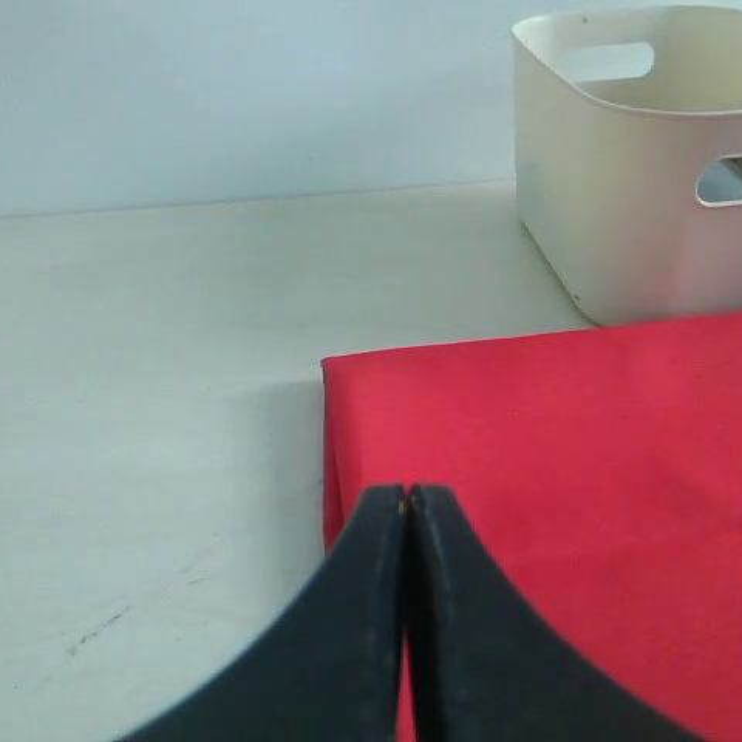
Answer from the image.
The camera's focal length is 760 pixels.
**Question:** If you covered the left half of this photo with your hand, would most of the basket at 616,153 still be visible?
**Answer:** yes

**Question:** The basket at 616,153 would fall on which page of a book spread, left or right, if the image is printed as-is?
**Answer:** right

**Question:** Which vertical edge of the frame is not the closest one to the cloth at 680,486, right or left?
**Answer:** left

